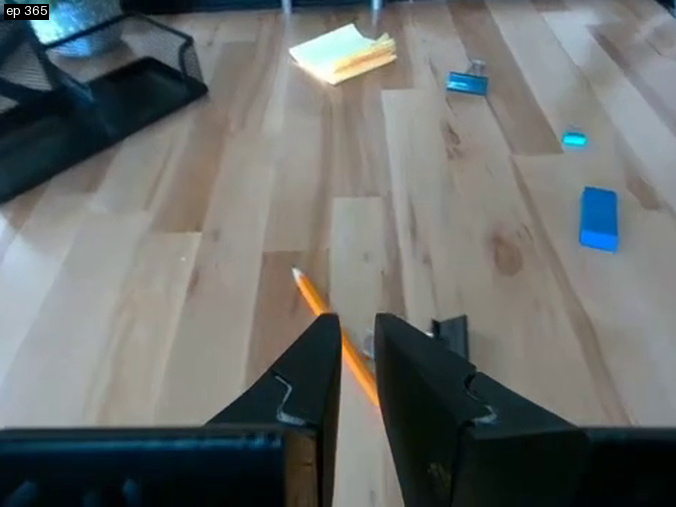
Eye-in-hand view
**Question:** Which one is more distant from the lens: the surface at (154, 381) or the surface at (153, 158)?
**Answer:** The surface at (153, 158).

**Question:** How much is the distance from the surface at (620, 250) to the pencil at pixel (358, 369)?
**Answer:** Roughly 18.5 cm.

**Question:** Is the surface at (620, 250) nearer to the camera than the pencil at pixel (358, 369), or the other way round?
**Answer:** The pencil at pixel (358, 369).

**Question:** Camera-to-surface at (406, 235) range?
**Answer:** Roughly 30.5 cm.

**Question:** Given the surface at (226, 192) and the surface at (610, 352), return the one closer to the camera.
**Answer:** The surface at (610, 352).

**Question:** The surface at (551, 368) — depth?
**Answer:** Roughly 24.0 cm.

